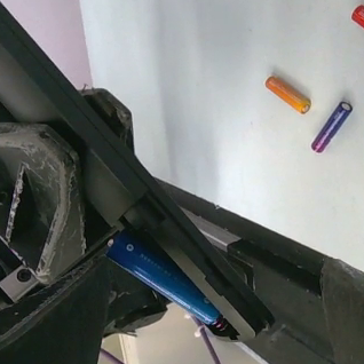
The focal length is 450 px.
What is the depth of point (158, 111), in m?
0.53
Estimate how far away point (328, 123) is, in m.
0.32
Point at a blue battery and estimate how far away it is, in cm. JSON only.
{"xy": [332, 127], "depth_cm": 31.8}
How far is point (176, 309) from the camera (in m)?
0.66
